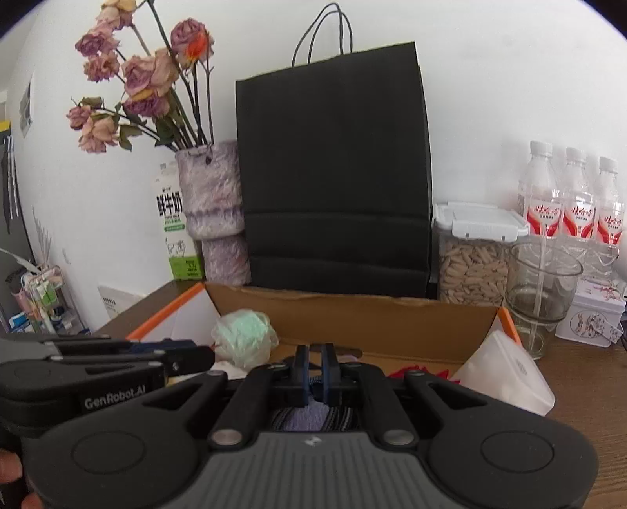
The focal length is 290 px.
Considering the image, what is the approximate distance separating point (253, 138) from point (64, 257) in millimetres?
1471

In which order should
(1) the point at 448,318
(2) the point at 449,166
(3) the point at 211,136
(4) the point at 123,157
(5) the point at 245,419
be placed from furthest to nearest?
1. (4) the point at 123,157
2. (3) the point at 211,136
3. (2) the point at 449,166
4. (1) the point at 448,318
5. (5) the point at 245,419

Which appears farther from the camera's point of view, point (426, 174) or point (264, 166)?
point (264, 166)

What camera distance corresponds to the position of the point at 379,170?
298 millimetres

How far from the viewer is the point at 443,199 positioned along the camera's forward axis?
38.5 cm

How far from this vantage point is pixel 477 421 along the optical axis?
5.6 centimetres

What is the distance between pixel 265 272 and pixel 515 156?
16.01 inches

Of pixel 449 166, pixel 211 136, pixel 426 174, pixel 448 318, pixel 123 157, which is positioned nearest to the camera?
pixel 448 318

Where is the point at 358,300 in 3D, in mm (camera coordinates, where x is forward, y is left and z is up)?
(271, -41, -17)

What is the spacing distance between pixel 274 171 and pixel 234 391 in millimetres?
329

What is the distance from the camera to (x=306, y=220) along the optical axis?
36.7 cm

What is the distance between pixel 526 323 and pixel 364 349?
0.181 m

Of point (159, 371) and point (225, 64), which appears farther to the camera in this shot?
point (225, 64)

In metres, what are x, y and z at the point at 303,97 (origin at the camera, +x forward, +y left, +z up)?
(0.302, 0.013, 0.225)

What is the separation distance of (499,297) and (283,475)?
34.5 cm

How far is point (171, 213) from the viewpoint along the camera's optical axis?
483 millimetres

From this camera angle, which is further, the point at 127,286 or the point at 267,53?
the point at 127,286

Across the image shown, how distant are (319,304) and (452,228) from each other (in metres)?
0.163

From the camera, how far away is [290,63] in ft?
1.209

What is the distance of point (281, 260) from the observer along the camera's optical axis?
407 millimetres

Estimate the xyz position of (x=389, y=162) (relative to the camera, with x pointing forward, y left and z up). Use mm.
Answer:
(288, -81, 129)

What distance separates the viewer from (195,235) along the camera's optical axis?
43.2cm

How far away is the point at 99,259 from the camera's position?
35.70 inches
